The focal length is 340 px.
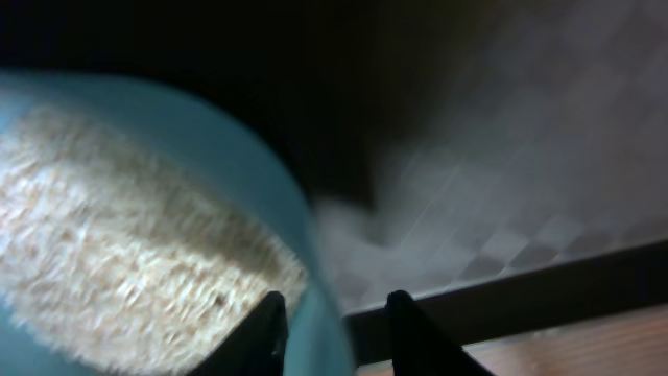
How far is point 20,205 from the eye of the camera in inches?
3.47

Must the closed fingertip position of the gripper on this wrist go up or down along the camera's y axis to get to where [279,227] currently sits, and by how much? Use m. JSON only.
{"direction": "up", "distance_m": 0.023}

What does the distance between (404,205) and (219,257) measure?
0.183ft

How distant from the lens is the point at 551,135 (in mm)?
93

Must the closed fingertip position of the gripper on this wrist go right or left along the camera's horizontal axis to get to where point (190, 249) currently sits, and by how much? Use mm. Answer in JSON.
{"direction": "left", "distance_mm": 40}

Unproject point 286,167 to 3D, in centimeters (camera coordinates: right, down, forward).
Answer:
(-1.4, -0.6, 9.6)

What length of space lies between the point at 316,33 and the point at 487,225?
76 millimetres

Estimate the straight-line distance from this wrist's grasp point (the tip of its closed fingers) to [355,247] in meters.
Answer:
0.023

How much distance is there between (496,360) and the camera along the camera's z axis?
140 mm

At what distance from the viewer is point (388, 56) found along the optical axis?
0.084m

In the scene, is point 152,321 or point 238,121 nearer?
point 238,121

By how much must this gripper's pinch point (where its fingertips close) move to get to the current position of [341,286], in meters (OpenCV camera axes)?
(0.003, 0.001, 0.025)

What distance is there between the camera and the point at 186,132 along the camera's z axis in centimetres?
8.4

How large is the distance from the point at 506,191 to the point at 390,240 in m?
0.038

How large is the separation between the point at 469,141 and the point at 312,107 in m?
0.044

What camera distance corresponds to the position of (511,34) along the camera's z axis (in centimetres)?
8.1

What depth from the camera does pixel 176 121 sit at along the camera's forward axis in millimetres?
84

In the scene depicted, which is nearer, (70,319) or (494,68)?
(494,68)

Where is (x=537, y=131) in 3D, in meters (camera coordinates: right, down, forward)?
(0.055, -0.016, 0.092)

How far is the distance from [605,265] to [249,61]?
0.425 ft

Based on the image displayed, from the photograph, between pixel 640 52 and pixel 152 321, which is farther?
pixel 152 321

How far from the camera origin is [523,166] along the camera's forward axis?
97mm

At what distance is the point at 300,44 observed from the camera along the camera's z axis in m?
0.082

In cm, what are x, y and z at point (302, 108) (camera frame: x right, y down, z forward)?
(-0.9, -2.1, 9.0)
